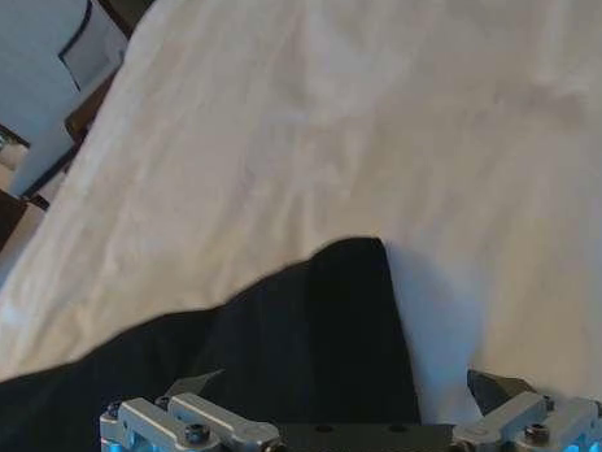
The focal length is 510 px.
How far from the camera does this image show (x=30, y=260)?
797 mm

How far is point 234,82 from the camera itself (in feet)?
1.967

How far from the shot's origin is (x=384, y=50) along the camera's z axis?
1.323 feet

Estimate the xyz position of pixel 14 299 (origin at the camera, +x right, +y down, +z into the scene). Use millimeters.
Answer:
(-401, 104, 722)

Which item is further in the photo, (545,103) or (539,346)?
(545,103)

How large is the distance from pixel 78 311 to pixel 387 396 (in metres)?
0.419

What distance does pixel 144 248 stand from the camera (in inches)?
20.35

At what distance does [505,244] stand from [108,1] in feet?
9.741

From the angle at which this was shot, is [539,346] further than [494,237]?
No

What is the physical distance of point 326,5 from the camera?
0.529 m

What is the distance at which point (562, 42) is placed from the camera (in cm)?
27.3

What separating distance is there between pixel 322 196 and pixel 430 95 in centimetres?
9.8

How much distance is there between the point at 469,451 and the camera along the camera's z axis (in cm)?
11.7

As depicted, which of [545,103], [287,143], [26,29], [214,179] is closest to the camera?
[545,103]

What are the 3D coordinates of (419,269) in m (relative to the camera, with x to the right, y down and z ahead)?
(0.061, 0.022, 0.257)

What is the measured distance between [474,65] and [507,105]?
0.179ft

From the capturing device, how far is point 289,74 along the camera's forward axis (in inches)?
19.99
